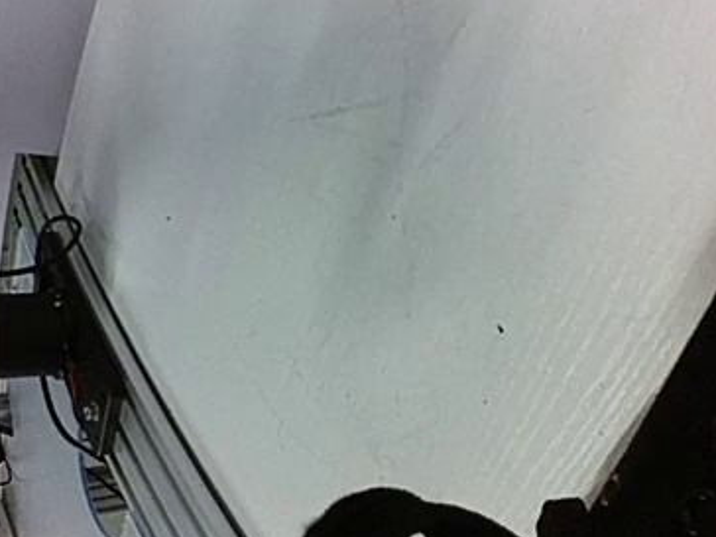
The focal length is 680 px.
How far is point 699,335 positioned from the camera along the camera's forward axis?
0.414 feet

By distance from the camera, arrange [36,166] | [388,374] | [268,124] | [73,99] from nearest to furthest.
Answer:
1. [388,374]
2. [268,124]
3. [73,99]
4. [36,166]

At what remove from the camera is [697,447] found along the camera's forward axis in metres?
0.117

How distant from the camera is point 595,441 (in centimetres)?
18.3

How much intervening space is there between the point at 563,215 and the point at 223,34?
226 mm

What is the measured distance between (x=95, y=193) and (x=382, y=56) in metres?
0.318

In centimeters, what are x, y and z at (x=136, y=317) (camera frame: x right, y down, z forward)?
(-14.4, 3.3, 42.5)

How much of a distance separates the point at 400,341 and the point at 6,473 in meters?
0.684

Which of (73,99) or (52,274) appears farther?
(73,99)

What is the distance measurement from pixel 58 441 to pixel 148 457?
199 mm

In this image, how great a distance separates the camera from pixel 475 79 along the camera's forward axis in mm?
213

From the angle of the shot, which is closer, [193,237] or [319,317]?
[319,317]

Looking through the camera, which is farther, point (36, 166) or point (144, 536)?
point (36, 166)

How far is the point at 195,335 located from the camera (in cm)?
36.2

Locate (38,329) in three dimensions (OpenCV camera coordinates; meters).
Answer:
(-0.227, 0.045, 0.446)

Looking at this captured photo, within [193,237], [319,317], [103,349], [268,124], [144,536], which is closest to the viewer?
[319,317]

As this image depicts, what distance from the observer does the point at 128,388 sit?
41.4cm

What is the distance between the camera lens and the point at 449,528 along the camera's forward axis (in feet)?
0.386

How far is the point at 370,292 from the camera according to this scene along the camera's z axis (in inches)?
9.99

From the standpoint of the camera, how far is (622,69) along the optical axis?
0.173 meters

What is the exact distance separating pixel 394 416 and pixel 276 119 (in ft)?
0.466

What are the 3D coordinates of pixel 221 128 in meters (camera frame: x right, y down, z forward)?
(-0.070, -0.071, 0.338)

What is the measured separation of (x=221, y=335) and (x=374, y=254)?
122 millimetres
